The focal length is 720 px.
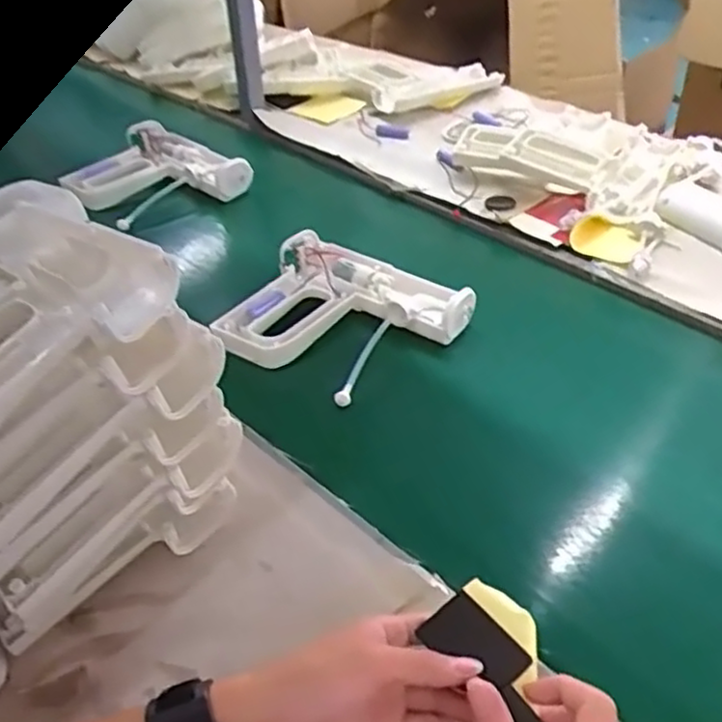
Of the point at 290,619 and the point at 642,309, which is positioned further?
the point at 642,309

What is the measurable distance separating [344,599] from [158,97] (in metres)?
1.020

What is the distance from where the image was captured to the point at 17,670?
486 mm

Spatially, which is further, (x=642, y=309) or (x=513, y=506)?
(x=642, y=309)

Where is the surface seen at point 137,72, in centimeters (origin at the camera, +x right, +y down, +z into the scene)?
(-39.0, -50.3, 126.6)

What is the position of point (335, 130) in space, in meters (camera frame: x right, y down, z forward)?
(-0.039, -0.347, 1.093)

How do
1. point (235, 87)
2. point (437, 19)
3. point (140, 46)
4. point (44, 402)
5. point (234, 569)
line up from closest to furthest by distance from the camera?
1. point (44, 402)
2. point (234, 569)
3. point (235, 87)
4. point (140, 46)
5. point (437, 19)

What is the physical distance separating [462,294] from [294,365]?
0.179 m

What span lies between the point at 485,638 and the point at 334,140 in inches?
32.22

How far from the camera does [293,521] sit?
0.552m

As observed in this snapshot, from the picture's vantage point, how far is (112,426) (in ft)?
1.489

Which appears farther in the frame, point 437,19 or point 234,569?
point 437,19

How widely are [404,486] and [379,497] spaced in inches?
0.87

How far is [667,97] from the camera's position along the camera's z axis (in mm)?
1735

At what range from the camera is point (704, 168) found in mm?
891

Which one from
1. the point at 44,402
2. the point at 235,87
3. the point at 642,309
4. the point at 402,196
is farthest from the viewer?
the point at 235,87

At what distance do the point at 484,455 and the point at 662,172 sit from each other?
20.93 inches

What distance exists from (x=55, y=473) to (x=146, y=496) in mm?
81

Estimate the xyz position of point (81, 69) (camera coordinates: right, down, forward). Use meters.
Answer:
(-0.521, -0.543, 1.351)

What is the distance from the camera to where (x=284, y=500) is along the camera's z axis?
1.853 ft

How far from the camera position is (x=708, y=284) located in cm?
76.3

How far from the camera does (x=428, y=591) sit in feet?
1.658

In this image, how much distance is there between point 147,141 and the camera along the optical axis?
1026mm
